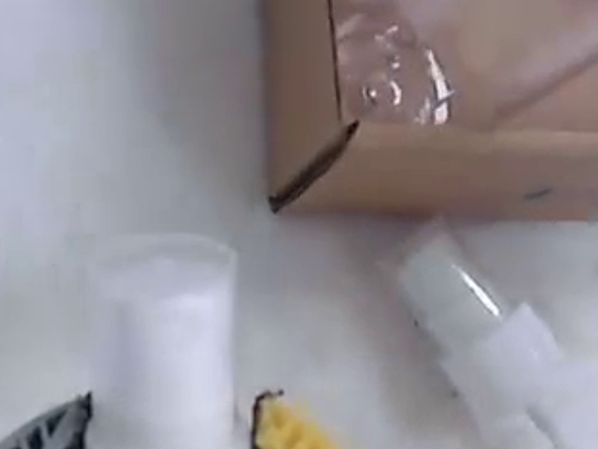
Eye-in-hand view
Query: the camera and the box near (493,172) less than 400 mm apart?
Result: Yes.
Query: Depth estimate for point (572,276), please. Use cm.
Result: 23.9 cm.
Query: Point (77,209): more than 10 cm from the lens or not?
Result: Yes.
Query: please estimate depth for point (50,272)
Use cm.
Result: 19.8 cm.
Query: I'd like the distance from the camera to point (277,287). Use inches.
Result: 8.3 in.
